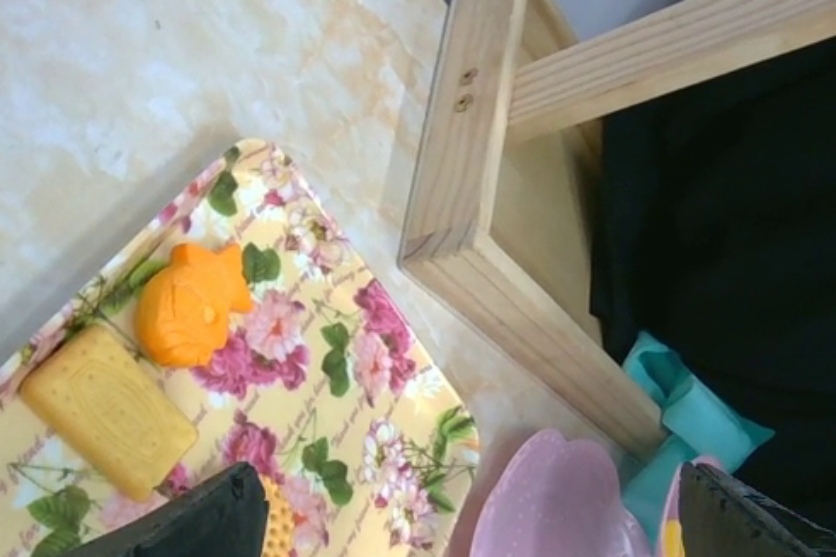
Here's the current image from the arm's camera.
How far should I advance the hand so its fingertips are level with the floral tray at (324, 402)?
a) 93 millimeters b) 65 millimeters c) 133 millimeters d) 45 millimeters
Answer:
c) 133 millimeters
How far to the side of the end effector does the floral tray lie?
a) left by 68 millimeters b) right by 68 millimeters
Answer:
a) left by 68 millimeters
